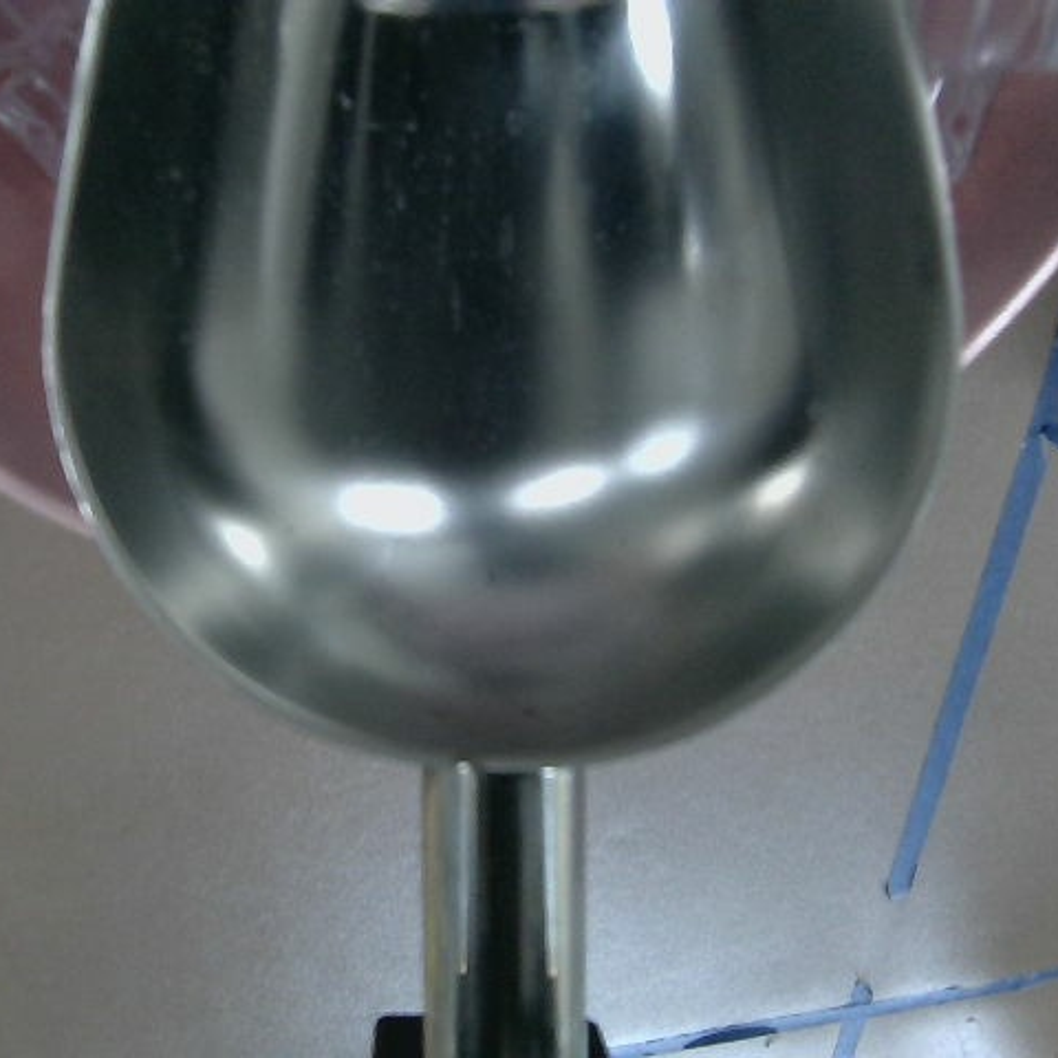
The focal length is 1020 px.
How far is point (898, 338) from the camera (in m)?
0.120
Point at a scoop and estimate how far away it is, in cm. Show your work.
Location: (503, 340)
Edge pixels: (95, 529), (904, 529)
Apparent size = 904 - 95 = 809 px
True size: about 9.6 cm
Distance from the camera = focal length * true size / apparent size = 1020 * 9.6 / 809 = 12.1 cm
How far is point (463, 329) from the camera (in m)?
0.123
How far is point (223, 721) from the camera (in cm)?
29.2
